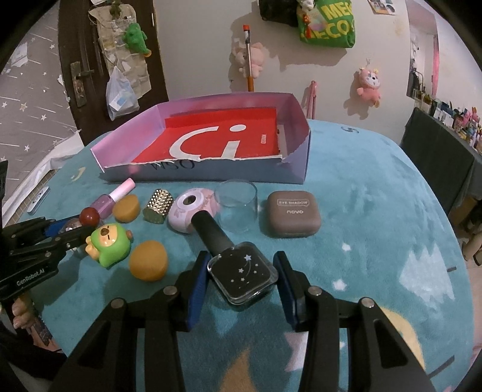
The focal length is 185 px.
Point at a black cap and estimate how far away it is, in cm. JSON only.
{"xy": [210, 230], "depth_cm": 12.7}
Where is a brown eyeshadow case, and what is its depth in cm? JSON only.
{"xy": [290, 217], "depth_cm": 15.5}
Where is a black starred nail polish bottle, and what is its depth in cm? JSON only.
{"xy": [242, 273], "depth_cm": 9.9}
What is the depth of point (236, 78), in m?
1.008
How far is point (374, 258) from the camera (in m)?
0.132
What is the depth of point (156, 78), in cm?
99.2
